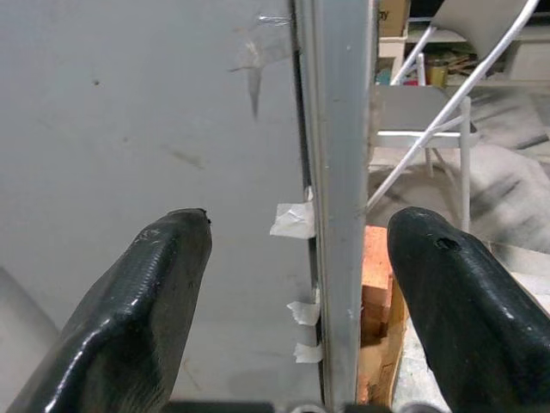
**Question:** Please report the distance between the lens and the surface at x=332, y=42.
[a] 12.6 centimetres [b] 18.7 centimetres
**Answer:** b

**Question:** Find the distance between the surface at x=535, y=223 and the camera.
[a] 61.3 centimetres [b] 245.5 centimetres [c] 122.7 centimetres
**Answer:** c

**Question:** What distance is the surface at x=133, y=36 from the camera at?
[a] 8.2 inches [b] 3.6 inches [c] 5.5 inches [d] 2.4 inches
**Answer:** a

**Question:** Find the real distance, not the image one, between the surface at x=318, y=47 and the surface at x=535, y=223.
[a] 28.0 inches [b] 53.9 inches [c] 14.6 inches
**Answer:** b

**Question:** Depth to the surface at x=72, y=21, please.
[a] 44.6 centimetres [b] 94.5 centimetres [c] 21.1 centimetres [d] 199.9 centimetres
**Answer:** c

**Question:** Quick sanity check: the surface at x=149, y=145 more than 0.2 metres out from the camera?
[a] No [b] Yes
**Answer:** b

